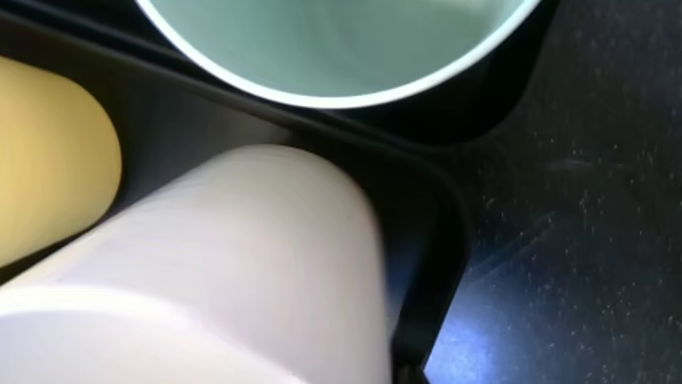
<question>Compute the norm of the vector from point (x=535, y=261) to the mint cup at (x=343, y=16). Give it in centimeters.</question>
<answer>Approximately 9.8 centimetres.</answer>
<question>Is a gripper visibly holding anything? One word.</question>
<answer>No</answer>
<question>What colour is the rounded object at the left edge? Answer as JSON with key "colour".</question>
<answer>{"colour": "yellow"}</answer>
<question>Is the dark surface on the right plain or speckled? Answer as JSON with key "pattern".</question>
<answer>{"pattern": "speckled"}</answer>
